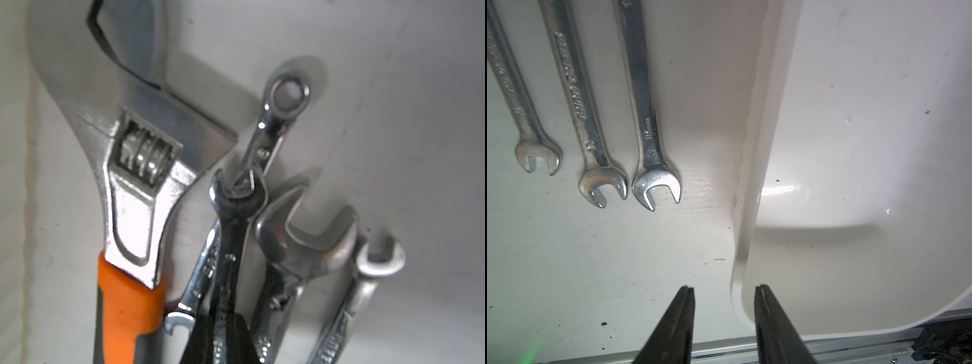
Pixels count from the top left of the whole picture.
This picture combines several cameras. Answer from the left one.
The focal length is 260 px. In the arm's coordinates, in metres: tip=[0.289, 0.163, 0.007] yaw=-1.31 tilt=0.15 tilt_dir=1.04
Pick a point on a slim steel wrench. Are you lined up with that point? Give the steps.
Slim steel wrench: pixel (236, 209)
Where the gripper would land: (213, 329)
Gap right in the image: about 0.008 m
Gap up in the image: about 0.048 m
Image right, in the arm's axes = (cos(yaw), sin(yaw)) = (cos(-1.31), sin(-1.31)) = (0.258, -0.966)
Image up, in the arm's axes = (-sin(yaw), cos(yaw)) = (0.966, 0.258)
Move = gap right * image right + gap up * image up = 0.008 * (0.258, -0.966) + 0.048 * (0.966, 0.258) = (0.048, 0.005) m
Target = tip + move = (0.289, 0.163) + (0.048, 0.005) = (0.337, 0.168) m
Distance to move = sqrt(0.048^2 + 0.005^2) = 0.048 m
Lined up (within 0.02 m)? 0.048 >= 0.02, so no
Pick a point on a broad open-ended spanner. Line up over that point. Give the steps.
Broad open-ended spanner: pixel (303, 262)
Where the gripper would land: (213, 329)
Gap right in the image: about 0.027 m
Gap up in the image: about 0.033 m
Image right, in the arm's axes = (cos(yaw), sin(yaw)) = (cos(-1.31), sin(-1.31)) = (0.258, -0.966)
Image up, in the arm's axes = (-sin(yaw), cos(yaw)) = (0.966, 0.258)
Move = gap right * image right + gap up * image up = 0.027 * (0.258, -0.966) + 0.033 * (0.966, 0.258) = (0.039, -0.018) m
Target = tip + move = (0.289, 0.163) + (0.039, -0.018) = (0.328, 0.145) m
Distance to move = sqrt(0.039^2 + (-0.018)^2) = 0.043 m
Already lined up (within 0.02 m)? 0.043 >= 0.02, so no
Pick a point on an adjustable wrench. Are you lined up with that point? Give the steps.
Adjustable wrench: pixel (131, 199)
Where the gripper would land: (213, 329)
Gap right in the image: about -0.022 m
Gap up in the image: about 0.051 m
Image right, in the arm's axes = (cos(yaw), sin(yaw)) = (cos(-1.31), sin(-1.31)) = (0.258, -0.966)
Image up, in the arm's axes = (-sin(yaw), cos(yaw)) = (0.966, 0.258)
Move = gap right * image right + gap up * image up = -0.022 * (0.258, -0.966) + 0.051 * (0.966, 0.258) = (0.044, 0.034) m
Target = tip + move = (0.289, 0.163) + (0.044, 0.034) = (0.333, 0.197) m
Distance to move = sqrt(0.044^2 + 0.034^2) = 0.056 m
Lined up (within 0.02 m)? 0.056 >= 0.02, so no
